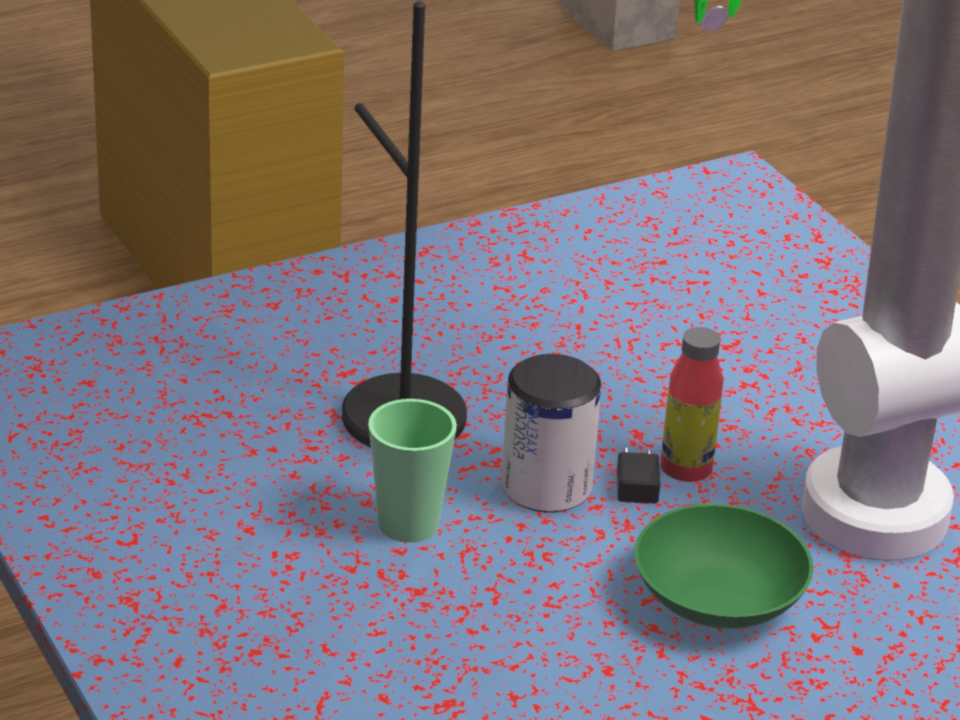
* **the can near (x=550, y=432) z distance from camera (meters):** 1.9
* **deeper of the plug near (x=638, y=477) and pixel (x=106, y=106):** pixel (x=106, y=106)
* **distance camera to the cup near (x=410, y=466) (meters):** 1.9
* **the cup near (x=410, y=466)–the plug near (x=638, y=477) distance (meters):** 0.2
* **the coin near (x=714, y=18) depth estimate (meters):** 2.0
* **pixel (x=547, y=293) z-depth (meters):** 2.2
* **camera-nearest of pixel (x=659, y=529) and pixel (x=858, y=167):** pixel (x=659, y=529)
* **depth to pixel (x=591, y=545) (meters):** 1.9
